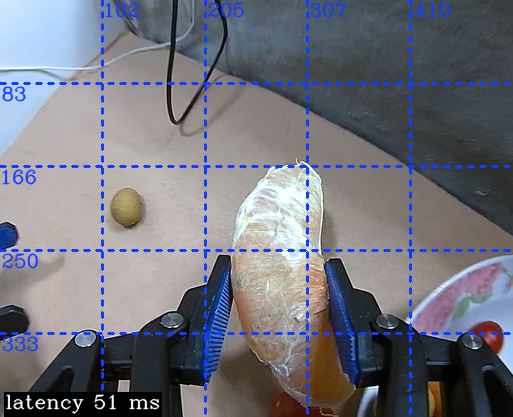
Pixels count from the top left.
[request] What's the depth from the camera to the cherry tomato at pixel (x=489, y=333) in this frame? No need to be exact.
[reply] ~4 inches.
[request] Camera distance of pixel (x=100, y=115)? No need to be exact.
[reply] ~11 inches.
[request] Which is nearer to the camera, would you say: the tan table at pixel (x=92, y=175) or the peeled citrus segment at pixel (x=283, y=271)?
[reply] The peeled citrus segment.
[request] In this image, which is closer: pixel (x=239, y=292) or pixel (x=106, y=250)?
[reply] Pixel (x=239, y=292).
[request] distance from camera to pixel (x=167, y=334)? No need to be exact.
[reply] ~3 inches.
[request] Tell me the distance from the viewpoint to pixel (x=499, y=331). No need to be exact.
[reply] ~4 inches.
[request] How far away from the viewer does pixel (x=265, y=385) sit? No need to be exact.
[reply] ~6 inches.
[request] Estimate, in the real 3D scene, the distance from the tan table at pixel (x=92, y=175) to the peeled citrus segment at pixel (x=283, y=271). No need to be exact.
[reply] ~8 inches.
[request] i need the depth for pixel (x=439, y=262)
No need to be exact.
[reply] ~6 inches.
